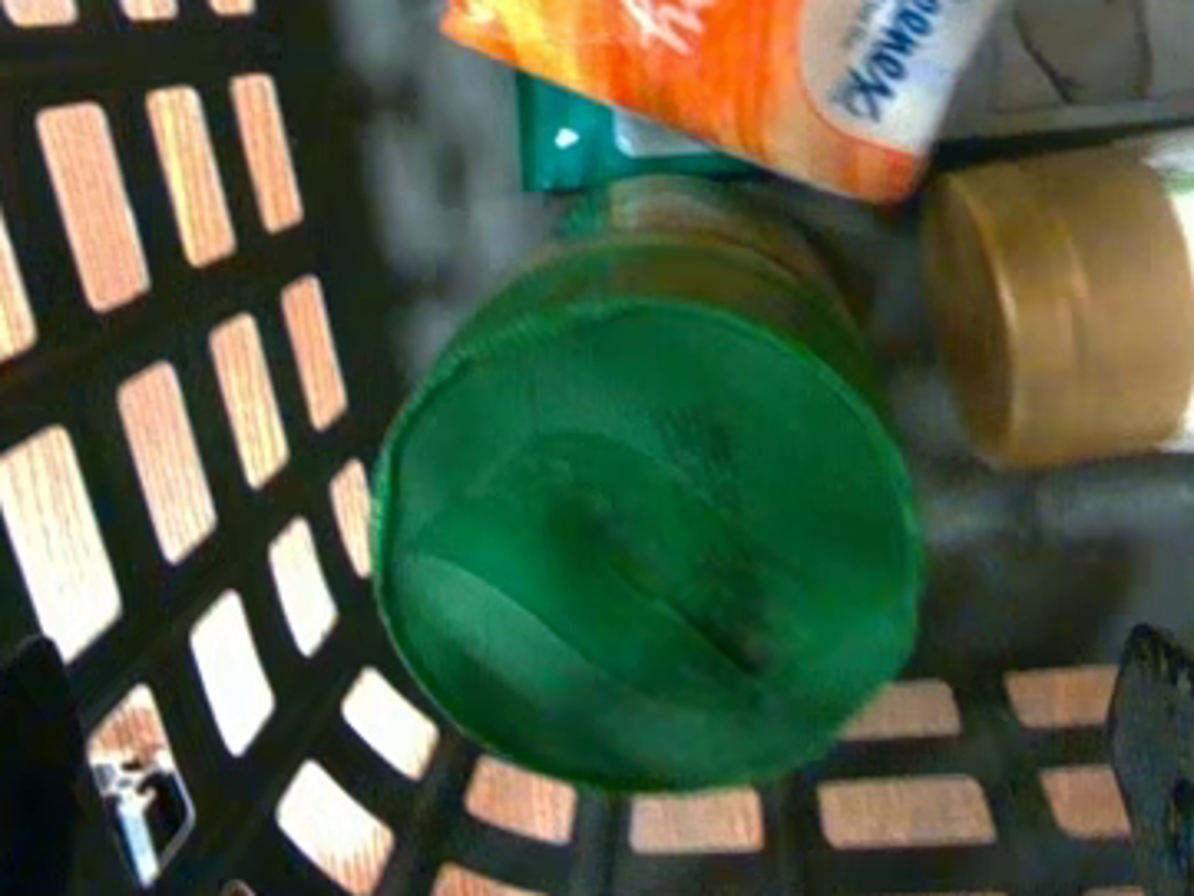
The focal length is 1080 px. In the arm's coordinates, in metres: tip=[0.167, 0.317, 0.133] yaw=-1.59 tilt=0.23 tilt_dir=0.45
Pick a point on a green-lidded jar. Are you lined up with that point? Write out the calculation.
Green-lidded jar: at (649, 557)
Where the gripper would land: (616, 558)
Offset right in the picture: about 0.003 m
Offset up in the picture: about 0.000 m
Picture right, in the arm's axes = (cos(yaw), sin(yaw)) = (cos(-1.59), sin(-1.59)) = (-0.019, -1.000)
Picture up, in the arm's axes = (-sin(yaw), cos(yaw)) = (1.000, -0.019)
Move = offset right * picture right + offset up * picture up = 0.003 * (-0.019, -1.000) + 0.000 * (1.000, -0.019) = (0.000, -0.003) m
Target = tip + move = (0.167, 0.317) + (0.000, -0.003) = (0.167, 0.314) m
Distance to move = sqrt(0.000^2 + (-0.003)^2) = 0.003 m
Lined up (within 0.02 m)? 0.003 < 0.02, so yes
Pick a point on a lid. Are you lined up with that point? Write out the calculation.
Lid: at (1063, 289)
Where the gripper would land: (616, 558)
Offset right in the picture: about 0.057 m
Offset up in the picture: about 0.024 m
Picture right, in the arm's axes = (cos(yaw), sin(yaw)) = (cos(-1.59), sin(-1.59)) = (-0.019, -1.000)
Picture up, in the arm's axes = (-sin(yaw), cos(yaw)) = (1.000, -0.019)
Move = offset right * picture right + offset up * picture up = 0.057 * (-0.019, -1.000) + 0.024 * (1.000, -0.019) = (0.023, -0.057) m
Target = tip + move = (0.167, 0.317) + (0.023, -0.057) = (0.190, 0.260) m
Distance to move = sqrt(0.023^2 + (-0.057)^2) = 0.061 m
Lined up (within 0.02 m)? 0.061 >= 0.02, so no
